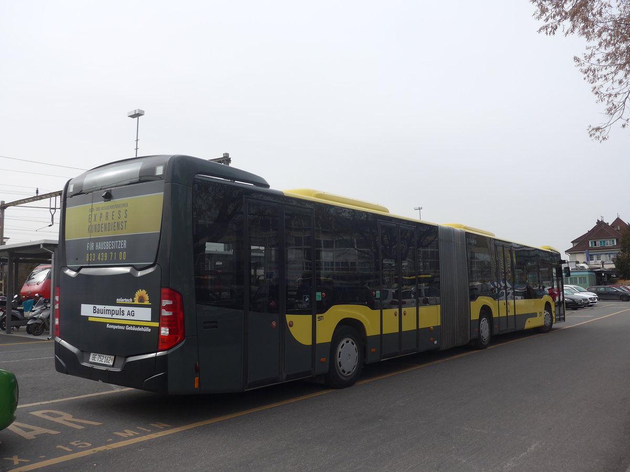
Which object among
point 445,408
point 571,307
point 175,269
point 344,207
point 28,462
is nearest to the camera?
point 28,462

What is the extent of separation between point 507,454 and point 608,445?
1.23 m

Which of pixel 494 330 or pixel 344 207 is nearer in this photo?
pixel 344 207

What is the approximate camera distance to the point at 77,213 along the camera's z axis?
6.77 m

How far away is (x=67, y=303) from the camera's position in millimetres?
6645

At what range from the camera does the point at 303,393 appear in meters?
7.64

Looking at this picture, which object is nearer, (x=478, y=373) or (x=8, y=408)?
(x=8, y=408)

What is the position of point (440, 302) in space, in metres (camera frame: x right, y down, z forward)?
(2.73, 1.45, 10.91)

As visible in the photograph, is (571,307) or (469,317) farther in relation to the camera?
(571,307)

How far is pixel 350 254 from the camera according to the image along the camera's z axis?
27.2ft

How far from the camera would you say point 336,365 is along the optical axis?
7875 mm

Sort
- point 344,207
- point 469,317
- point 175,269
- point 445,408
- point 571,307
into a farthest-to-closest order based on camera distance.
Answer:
point 571,307 → point 469,317 → point 344,207 → point 445,408 → point 175,269

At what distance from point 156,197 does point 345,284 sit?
3495mm

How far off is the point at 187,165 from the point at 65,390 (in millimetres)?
4434

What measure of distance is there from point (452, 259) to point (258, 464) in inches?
323

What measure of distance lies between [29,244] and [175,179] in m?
13.8

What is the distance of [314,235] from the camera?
7570mm

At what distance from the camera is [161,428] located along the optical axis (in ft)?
18.6

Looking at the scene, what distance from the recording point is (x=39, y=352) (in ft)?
41.4

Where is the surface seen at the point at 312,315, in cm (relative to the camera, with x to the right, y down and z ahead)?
(-4, 118, 738)

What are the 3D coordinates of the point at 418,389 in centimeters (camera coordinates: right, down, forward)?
(164, 243, 788)

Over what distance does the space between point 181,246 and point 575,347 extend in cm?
1158

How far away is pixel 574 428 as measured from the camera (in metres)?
5.86
